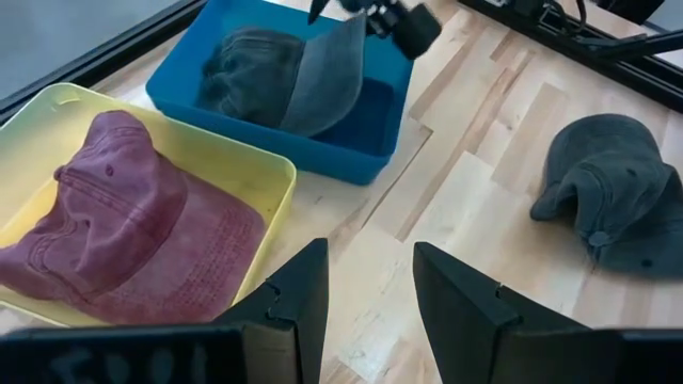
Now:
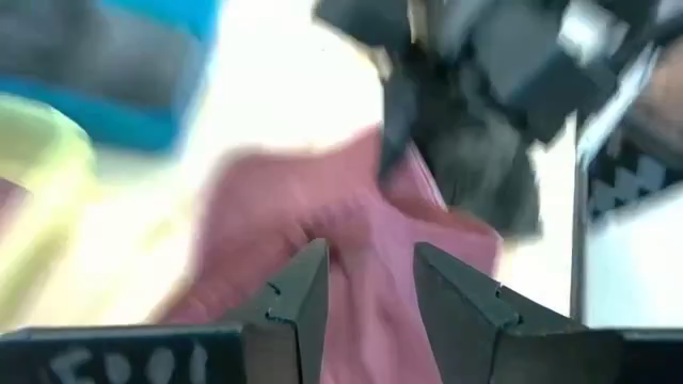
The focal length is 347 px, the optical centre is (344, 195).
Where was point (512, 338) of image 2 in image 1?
on the gripper
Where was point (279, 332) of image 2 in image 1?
on the gripper
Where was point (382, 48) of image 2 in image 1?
moved
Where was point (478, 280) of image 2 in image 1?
on the gripper
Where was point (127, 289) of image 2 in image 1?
hidden
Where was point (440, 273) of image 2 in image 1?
on the gripper
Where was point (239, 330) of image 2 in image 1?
on the gripper
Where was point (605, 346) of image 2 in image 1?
on the gripper
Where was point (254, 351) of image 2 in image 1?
on the gripper
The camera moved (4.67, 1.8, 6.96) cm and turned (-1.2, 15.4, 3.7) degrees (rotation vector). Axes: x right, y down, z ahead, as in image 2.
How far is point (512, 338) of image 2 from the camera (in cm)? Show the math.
Match in image 1: it moves with the camera, so can't triangulate
Depth by eye ≈ 5.7 cm
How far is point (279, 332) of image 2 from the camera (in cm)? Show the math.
Match in image 1: it moves with the camera, so can't triangulate
Depth by eye ≈ 5.2 cm
